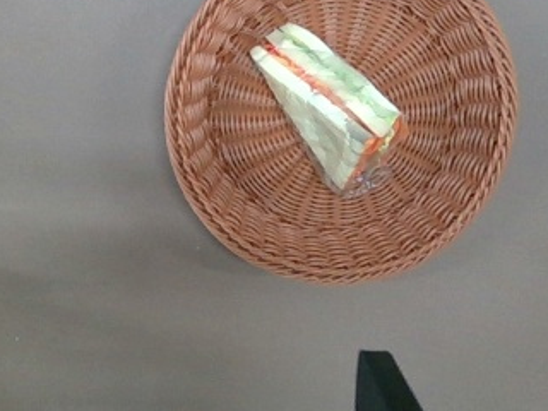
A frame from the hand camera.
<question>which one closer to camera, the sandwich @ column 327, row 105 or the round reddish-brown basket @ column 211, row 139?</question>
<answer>the sandwich</answer>
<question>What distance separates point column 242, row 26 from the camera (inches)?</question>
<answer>about 22.1in</answer>
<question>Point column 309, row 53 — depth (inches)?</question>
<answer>about 21.1in</answer>
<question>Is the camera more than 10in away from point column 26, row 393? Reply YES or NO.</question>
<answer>YES</answer>
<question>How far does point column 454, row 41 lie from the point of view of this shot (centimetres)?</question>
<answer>about 57.2cm</answer>
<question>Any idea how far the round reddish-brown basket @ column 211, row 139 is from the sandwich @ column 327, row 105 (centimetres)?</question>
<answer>about 12.8cm</answer>
